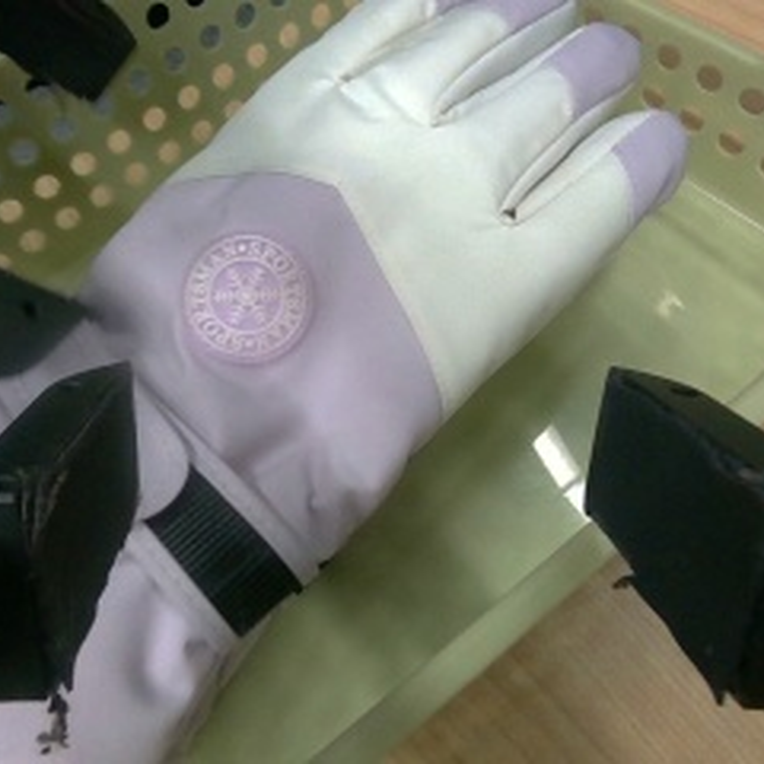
Suppose the round embossed badge and the glove trade spots. Would the round embossed badge then be the one farther left in the image? Answer: no
If the picture were rotated 90 degrees to the left, would the glove sit below or above the round embossed badge? Answer: above
